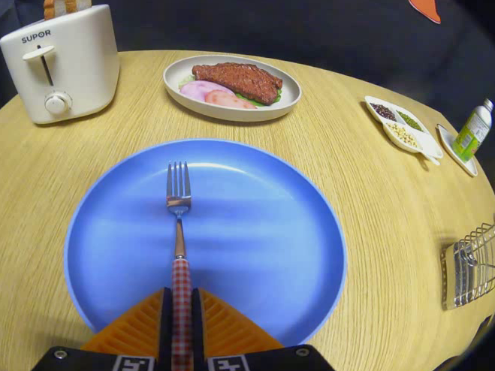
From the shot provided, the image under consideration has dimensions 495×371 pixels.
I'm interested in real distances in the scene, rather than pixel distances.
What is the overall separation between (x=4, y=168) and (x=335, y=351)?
42.0 cm

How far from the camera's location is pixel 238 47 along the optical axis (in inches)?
22.09

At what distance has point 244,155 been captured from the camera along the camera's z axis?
235 millimetres

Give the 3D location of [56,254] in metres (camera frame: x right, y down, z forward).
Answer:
(-0.155, 0.068, 0.151)

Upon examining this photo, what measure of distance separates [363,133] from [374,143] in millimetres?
25

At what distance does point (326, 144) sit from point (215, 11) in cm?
49.0

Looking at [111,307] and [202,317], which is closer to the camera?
[202,317]

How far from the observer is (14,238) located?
14.8 cm

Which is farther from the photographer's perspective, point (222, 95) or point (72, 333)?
point (222, 95)

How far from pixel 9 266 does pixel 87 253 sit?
3.76 inches

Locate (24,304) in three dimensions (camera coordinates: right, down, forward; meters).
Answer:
(-0.175, 0.117, 0.115)

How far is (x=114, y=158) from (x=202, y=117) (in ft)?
0.42

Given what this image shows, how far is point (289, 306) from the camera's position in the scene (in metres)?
0.16

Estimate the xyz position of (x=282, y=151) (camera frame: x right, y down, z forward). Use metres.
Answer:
(0.043, -0.045, 0.287)

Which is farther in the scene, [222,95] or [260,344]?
[222,95]

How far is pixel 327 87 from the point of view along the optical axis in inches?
17.82

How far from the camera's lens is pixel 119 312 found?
0.13 metres

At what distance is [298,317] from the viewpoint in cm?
15.3

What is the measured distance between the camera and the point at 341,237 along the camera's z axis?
182 millimetres

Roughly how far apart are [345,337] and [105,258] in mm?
213

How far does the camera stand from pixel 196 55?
1.542 ft

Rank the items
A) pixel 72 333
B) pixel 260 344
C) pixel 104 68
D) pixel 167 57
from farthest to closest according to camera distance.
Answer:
pixel 167 57 → pixel 104 68 → pixel 72 333 → pixel 260 344

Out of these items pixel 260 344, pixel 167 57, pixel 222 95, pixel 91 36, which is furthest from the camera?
pixel 167 57
